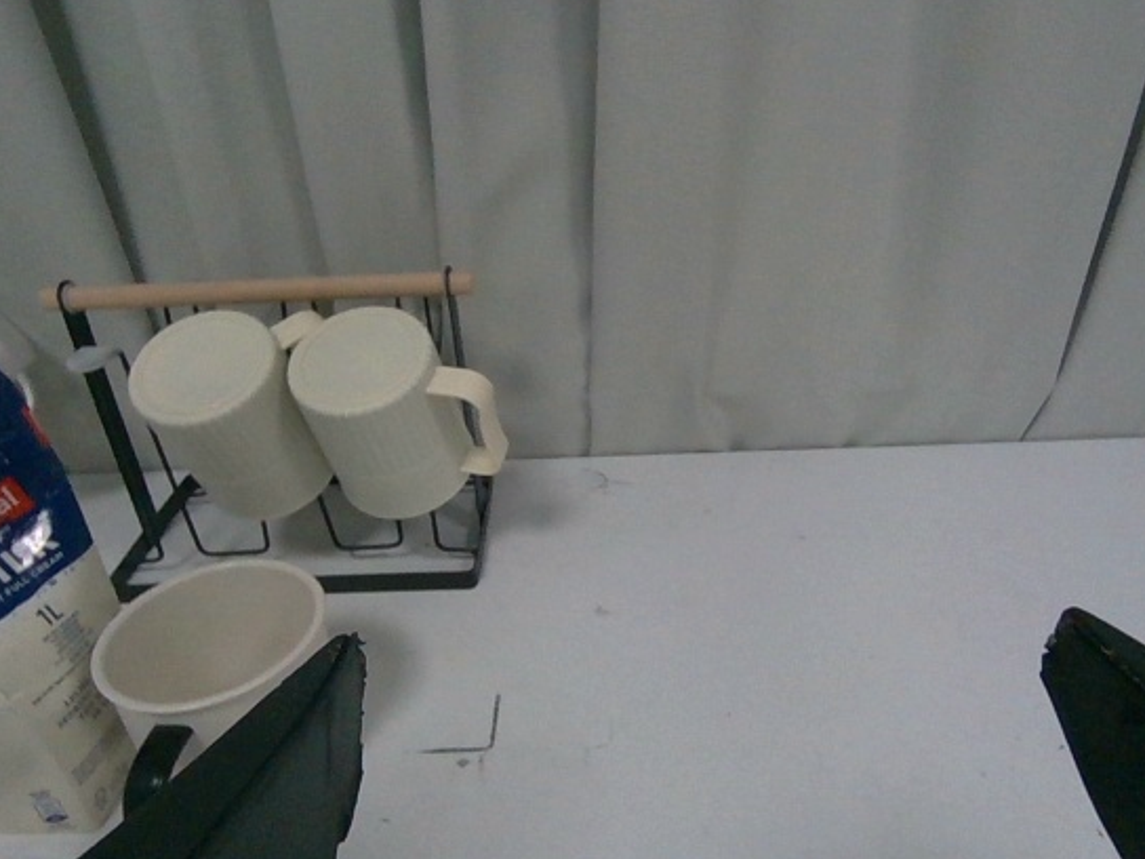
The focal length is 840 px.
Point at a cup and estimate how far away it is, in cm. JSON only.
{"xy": [213, 643], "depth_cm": 40.4}
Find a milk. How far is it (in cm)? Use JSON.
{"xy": [3, 611], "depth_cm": 32.0}
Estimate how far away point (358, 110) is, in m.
0.48
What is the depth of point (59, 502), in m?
0.34
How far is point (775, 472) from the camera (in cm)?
61.7
